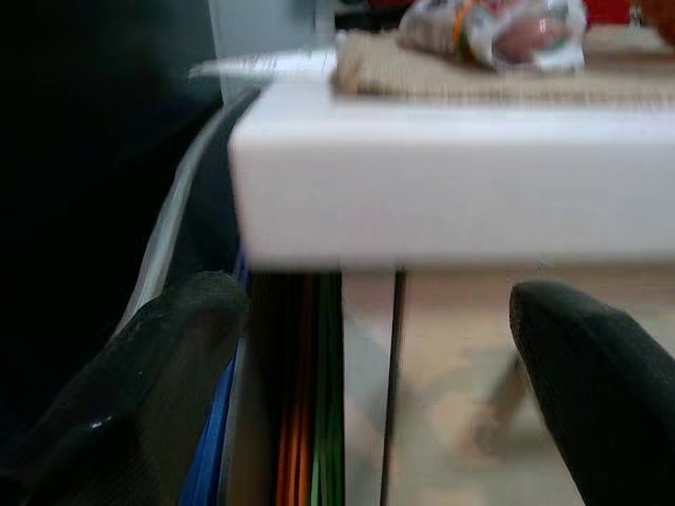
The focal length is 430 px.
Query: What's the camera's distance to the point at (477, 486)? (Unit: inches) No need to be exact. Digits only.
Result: 8
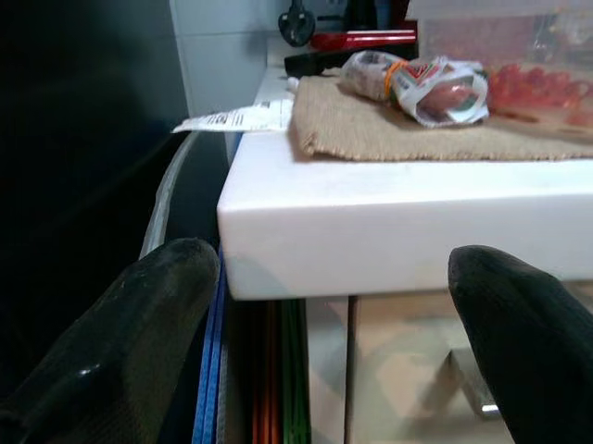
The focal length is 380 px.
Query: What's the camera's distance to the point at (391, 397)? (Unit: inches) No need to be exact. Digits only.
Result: 7
